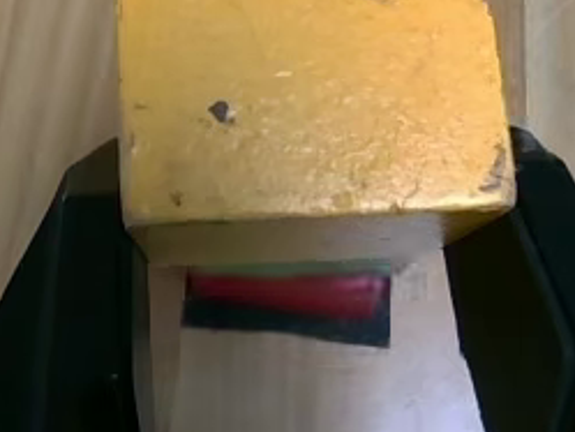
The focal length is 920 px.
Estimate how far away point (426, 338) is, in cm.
21.0
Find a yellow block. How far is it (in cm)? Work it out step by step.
Location: (312, 47)
Edges: (119, 64), (497, 52)
Apparent span = √((497 − 119)² + (64 − 52)²) = 378 px
True span ≈ 4.1 cm
Distance from the camera = focal length × true span ÷ apparent span = 920 × 4.1 ÷ 378 = 10.0 cm
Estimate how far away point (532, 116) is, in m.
0.227
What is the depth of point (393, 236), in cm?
10.4
